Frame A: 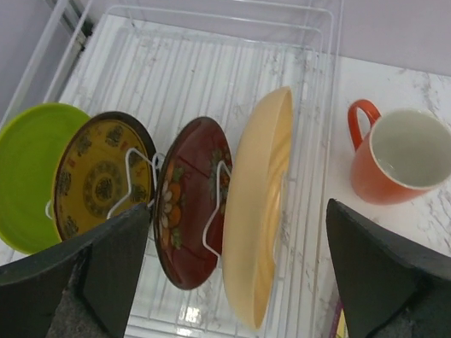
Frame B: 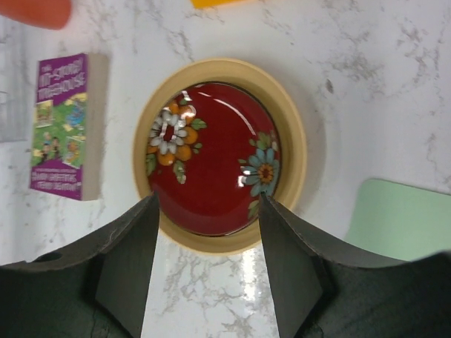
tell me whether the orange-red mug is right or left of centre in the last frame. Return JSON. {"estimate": "left"}
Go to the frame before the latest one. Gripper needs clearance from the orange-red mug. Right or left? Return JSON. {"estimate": "left"}
